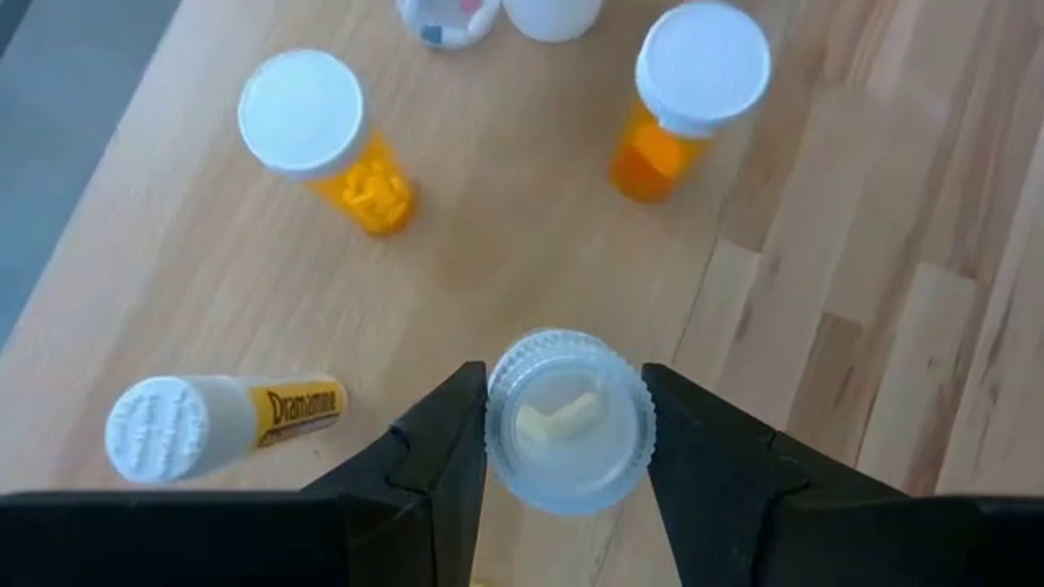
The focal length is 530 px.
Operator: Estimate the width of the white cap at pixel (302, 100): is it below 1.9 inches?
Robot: Yes.
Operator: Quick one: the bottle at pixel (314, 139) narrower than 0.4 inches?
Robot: No.
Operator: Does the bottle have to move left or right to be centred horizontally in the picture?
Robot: right
